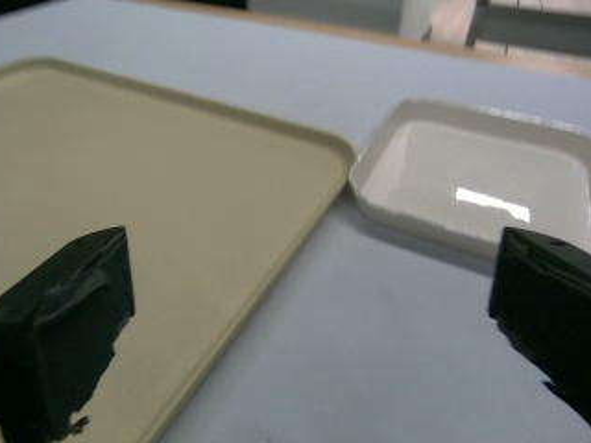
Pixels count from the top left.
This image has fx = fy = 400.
closest between the point at (530, 203) and the point at (403, 407) ... The point at (403, 407)
depth order the point at (58, 384) vs the point at (525, 143) - farther ... The point at (525, 143)
Euclidean the point at (403, 407)–the point at (58, 384) ... 14 cm
est. distance the point at (525, 143) to the point at (161, 316) ... 29 cm
the point at (578, 98) depth from viewpoint ... 39 cm
